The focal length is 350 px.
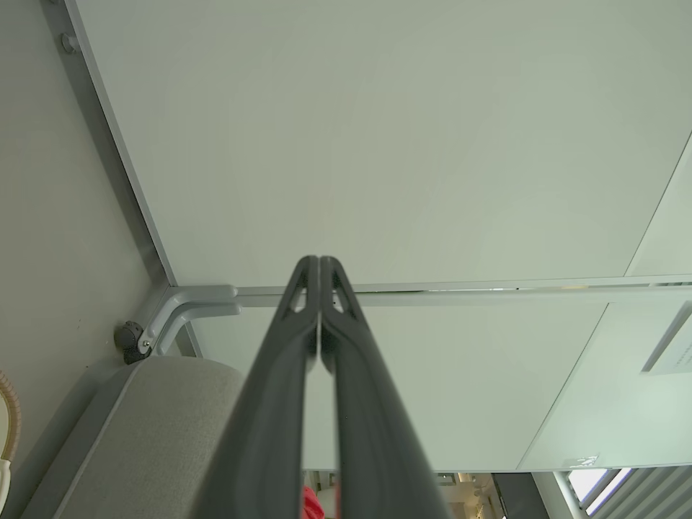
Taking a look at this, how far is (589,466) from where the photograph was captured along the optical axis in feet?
5.222

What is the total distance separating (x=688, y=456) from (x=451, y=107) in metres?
1.928

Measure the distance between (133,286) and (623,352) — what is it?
142.0cm

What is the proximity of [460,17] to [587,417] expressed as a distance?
1411 mm

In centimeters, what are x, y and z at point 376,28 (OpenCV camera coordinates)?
(5.3, -39.2, 58.9)

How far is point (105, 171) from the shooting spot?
2.422 ft

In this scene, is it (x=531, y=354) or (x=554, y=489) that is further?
(x=554, y=489)

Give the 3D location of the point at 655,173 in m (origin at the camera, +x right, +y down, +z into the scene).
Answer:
(0.644, -0.180, 0.772)

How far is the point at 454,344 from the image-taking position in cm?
107.6

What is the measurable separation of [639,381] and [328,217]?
120.3 centimetres

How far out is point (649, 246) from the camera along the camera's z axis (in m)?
0.890

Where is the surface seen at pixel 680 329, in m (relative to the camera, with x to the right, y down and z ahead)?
(0.983, 0.206, 1.099)

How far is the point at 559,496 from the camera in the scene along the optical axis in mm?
3660

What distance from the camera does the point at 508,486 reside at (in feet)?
14.001

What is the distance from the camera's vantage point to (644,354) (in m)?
1.149

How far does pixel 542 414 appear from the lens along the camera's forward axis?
4.289 feet

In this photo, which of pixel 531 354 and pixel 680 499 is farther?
pixel 680 499

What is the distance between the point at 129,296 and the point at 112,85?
483 millimetres

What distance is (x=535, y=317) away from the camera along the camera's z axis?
1019 mm

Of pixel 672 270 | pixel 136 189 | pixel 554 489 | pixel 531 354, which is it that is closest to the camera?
pixel 136 189

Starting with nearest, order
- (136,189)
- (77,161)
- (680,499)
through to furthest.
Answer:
1. (77,161)
2. (136,189)
3. (680,499)

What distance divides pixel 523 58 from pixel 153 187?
30.50 inches

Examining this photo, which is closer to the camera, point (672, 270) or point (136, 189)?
point (136, 189)
